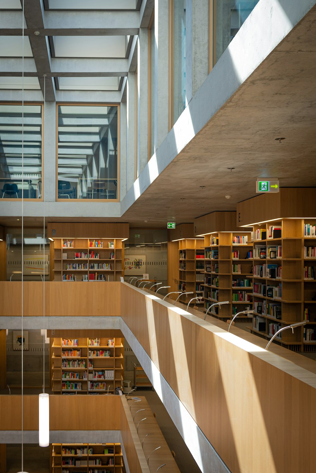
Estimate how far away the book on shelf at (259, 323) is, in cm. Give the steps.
Edge pixels: (259, 316), (259, 331)
Actual span ≈ 26.0 cm
Span in pixels = 331 − 316 = 15 px
Focal length ≈ 440 px
Distance = focal length × actual span / span in pixels = 440 × 26.0 / 15 = 762.7 cm
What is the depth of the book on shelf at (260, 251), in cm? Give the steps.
Edge pixels: (260, 245), (260, 258)
Actual span ≈ 24.4 cm
Span in pixels = 258 − 245 = 13 px
Distance = focal length × actual span / span in pixels = 440 × 24.4 / 13 = 825.8 cm
